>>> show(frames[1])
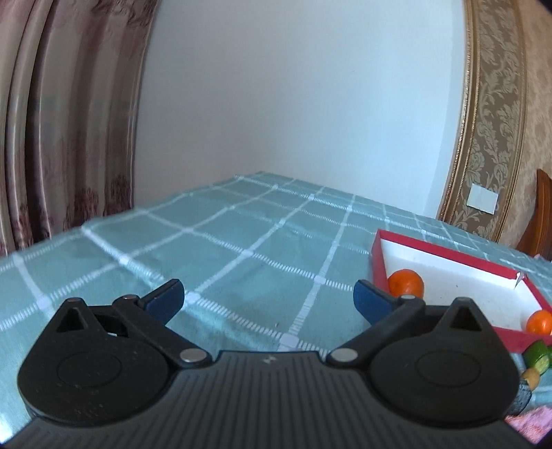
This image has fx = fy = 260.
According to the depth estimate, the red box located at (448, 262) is 324 mm from the camera.
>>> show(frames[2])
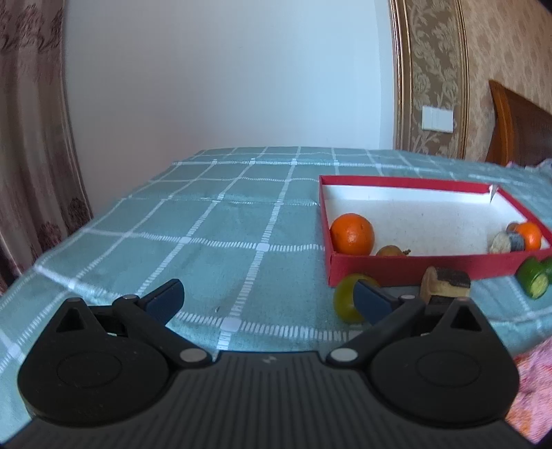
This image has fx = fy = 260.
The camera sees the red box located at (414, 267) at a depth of 178 mm.
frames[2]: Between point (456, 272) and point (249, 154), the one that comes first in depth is point (456, 272).
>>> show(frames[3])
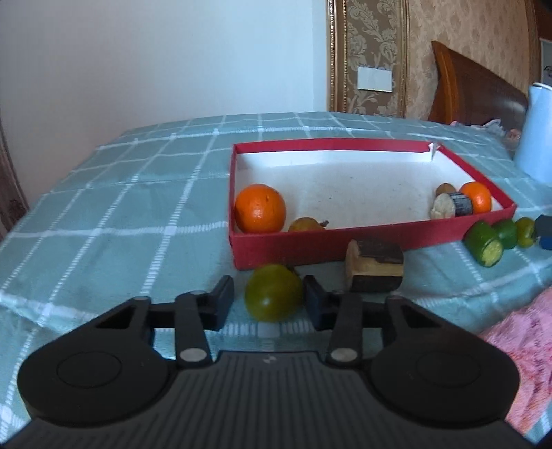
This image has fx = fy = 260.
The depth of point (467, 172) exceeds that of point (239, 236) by 113 mm.
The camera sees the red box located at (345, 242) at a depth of 173 mm.
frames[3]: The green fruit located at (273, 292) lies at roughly 130 mm from the camera.
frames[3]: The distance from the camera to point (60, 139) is 632 mm.
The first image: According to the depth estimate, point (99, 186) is 794 mm from the camera.
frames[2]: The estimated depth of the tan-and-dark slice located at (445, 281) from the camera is 150 mm.
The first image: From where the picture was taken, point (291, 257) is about 308 mm away.
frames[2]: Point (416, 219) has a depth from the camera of 284 mm.
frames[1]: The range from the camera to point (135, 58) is 764 mm.
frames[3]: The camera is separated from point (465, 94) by 905 mm.
